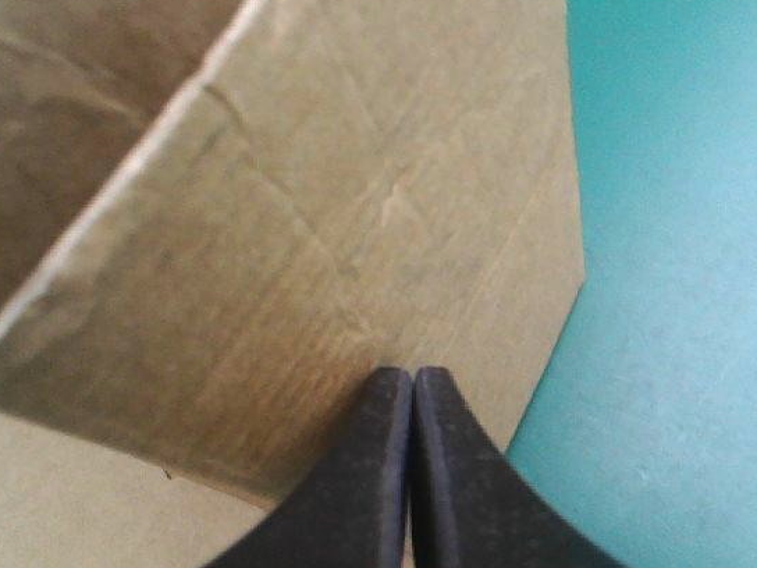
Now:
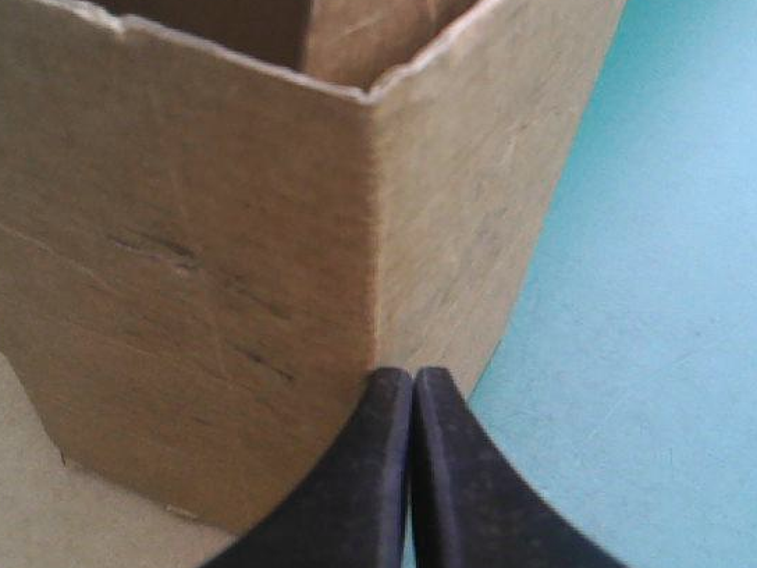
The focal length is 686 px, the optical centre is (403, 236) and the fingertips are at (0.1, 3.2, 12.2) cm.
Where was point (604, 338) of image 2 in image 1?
[718, 277]
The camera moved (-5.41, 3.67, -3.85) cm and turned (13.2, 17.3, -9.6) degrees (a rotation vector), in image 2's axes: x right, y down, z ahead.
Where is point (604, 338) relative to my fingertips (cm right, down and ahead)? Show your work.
Same point in image 1: (718, 277)
Lens distortion: small
Without the rotation = (718, 277) rotated by (-13.2, -17.3, 9.6) degrees = (477, 465)
Shift in x = 477 - 604 = -127 px
Pixels from centre = 477 - 403 = 74 px
Depth = (focal length · move right - pixels from centre · move ahead) / shift = (686 · (-5.41) - 74 · (-3.85)) / (-127) = (-3711.26 - (-284.9)) / (-127) = -3426.36 / (-127) = 27.0 cm
Right of the camera = (x - centre x) · depth / focal length = (604 - 403) · 27.0 / 686 = 7.9 cm
Down from the camera = (y - centre y) · depth / focal length = (338 - 236) · 27.0 / 686 = 4.0 cm
Offset = (right, down, depth) - fingertips = (7.9, 4.0, 27.0) - (0.1, 3.2, 12.2) = (7.8, 0.8, 14.8) cm
Is that point where the fingertips would close? no
